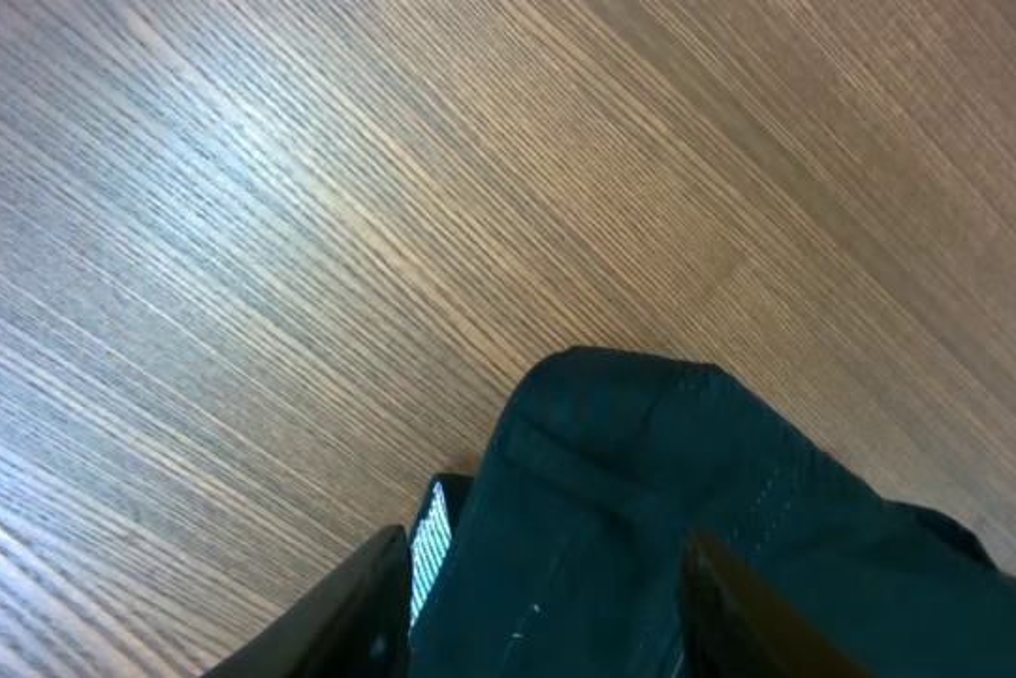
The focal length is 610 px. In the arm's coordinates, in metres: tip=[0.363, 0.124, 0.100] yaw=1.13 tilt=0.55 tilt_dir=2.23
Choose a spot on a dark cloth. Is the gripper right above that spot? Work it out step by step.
Dark cloth: at (638, 452)
Where the gripper would land: (456, 451)
Gap right in the picture: about 0.065 m
Gap up in the picture: about -0.002 m
Picture right, in the arm's axes = (cos(yaw), sin(yaw)) = (cos(1.13), sin(1.13)) = (0.427, 0.904)
Picture up, in the arm's axes = (-sin(yaw), cos(yaw)) = (-0.904, 0.427)
Move = gap right * picture right + gap up * picture up = 0.065 * (0.427, 0.904) + (-0.002) * (-0.904, 0.427) = (0.030, 0.058) m
Target = tip + move = (0.363, 0.124) + (0.030, 0.058) = (0.393, 0.182) m
Distance to move = sqrt(0.030^2 + 0.058^2) = 0.065 m
Lined up (within 0.02 m)? 0.065 >= 0.02, so no
